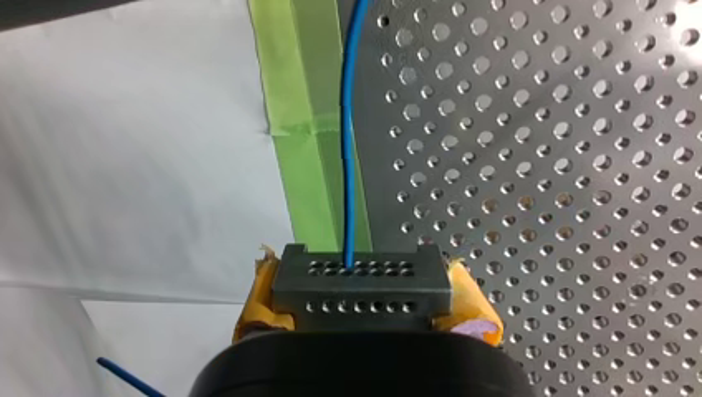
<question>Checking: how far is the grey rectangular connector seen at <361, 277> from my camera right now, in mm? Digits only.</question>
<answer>117</answer>
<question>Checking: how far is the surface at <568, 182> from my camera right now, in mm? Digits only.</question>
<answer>282</answer>
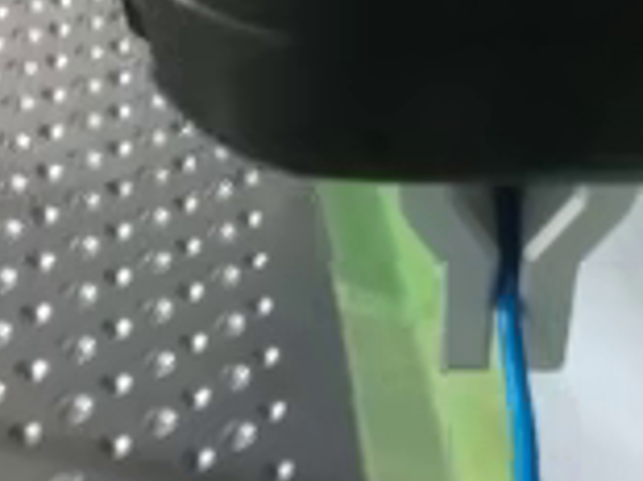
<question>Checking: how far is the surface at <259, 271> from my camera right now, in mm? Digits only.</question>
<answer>364</answer>
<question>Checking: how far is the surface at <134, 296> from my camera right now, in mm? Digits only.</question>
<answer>336</answer>
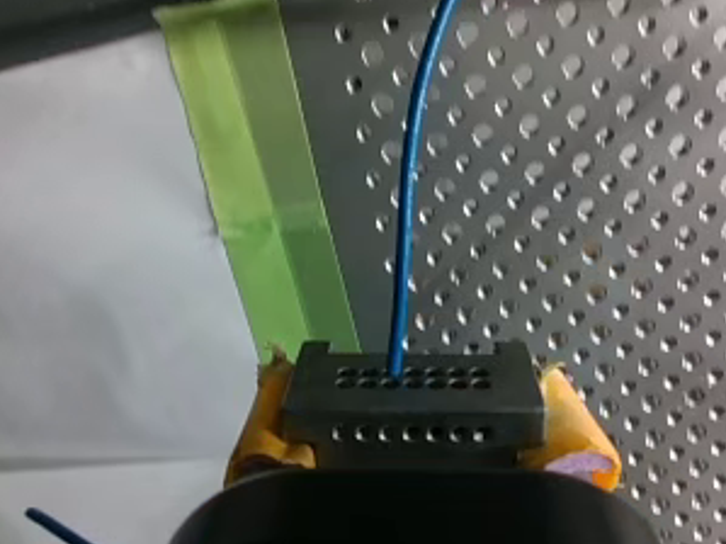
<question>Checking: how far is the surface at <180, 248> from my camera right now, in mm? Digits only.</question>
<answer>348</answer>
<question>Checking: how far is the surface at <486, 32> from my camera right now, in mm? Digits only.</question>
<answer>298</answer>
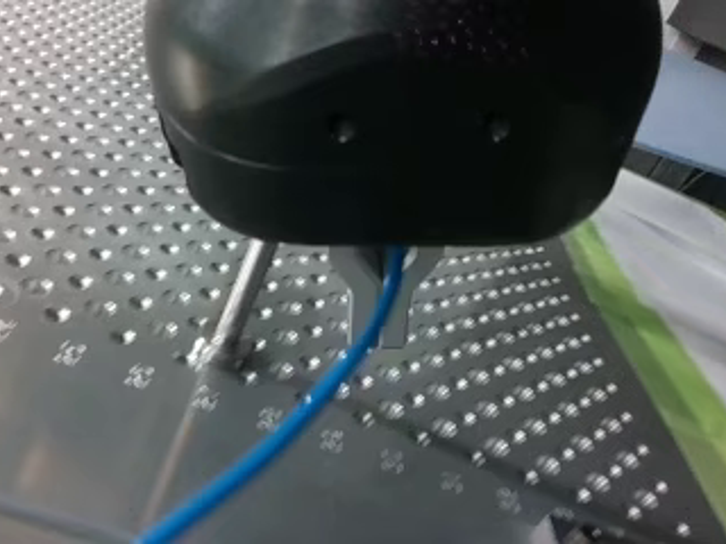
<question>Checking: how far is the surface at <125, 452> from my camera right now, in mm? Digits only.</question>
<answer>170</answer>
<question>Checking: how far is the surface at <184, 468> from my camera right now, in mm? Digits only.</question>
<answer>174</answer>
